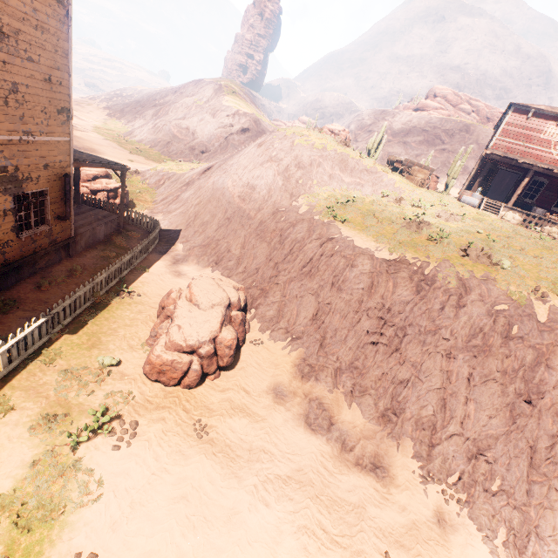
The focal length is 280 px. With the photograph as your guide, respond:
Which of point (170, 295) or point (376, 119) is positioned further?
point (376, 119)

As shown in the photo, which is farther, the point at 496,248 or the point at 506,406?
the point at 496,248

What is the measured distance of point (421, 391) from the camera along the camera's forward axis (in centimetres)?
938

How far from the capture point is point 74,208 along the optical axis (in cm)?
1480

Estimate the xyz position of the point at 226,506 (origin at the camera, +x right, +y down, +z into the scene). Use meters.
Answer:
(-1.17, 5.06, 6.21)

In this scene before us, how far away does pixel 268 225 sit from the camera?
1527 cm

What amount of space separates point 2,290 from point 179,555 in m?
10.0

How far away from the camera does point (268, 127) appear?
45469 mm

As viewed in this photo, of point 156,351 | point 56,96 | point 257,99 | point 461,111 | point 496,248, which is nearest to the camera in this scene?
point 156,351

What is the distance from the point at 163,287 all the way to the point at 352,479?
10.2 metres

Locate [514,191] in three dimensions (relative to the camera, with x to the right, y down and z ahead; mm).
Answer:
(17408, -6468, 20594)

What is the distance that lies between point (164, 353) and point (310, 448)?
16.5 ft

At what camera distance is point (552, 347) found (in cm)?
862

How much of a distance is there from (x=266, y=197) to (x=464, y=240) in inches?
410

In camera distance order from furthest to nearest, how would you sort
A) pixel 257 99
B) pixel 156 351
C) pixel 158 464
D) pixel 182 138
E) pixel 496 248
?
1. pixel 257 99
2. pixel 182 138
3. pixel 496 248
4. pixel 156 351
5. pixel 158 464

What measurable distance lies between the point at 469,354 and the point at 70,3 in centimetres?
1702

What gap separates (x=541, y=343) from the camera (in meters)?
8.72

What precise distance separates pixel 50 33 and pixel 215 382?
469 inches

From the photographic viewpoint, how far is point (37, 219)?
35.7ft

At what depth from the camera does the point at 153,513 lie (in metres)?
5.71

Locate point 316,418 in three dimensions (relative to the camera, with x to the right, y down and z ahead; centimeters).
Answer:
(120, 451, 904)

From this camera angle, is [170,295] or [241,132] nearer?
[170,295]

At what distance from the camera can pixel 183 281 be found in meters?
13.7
